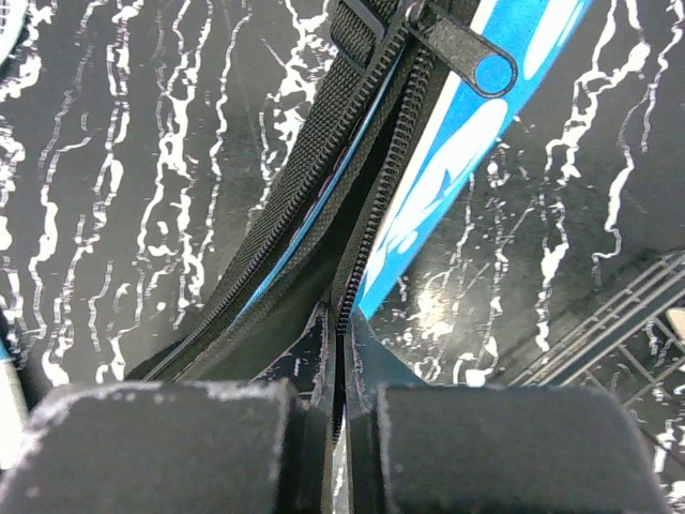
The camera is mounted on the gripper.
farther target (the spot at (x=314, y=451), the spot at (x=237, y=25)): the spot at (x=237, y=25)
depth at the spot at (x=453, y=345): 330 millimeters
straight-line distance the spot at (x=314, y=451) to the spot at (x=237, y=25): 379 millimeters
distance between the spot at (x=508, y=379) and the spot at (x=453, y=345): 50 millimeters
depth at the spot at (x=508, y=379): 325 millimeters
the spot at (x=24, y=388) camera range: 381 millimeters
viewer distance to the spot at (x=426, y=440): 31 millimeters
